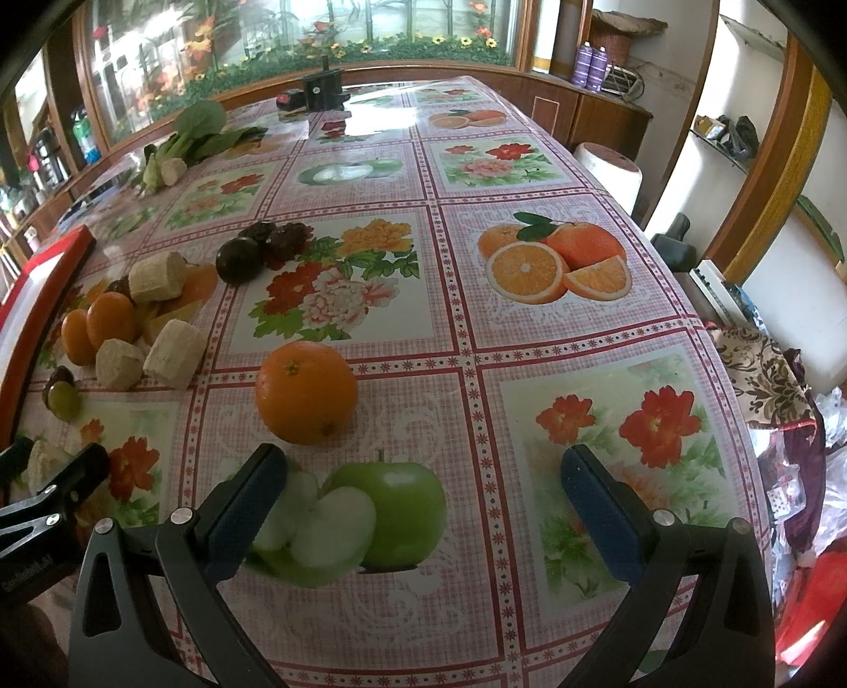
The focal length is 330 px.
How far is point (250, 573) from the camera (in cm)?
8.5
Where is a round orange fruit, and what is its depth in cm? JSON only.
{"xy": [306, 392], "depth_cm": 9.7}
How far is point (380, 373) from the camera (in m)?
0.130
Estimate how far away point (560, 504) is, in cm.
9.8
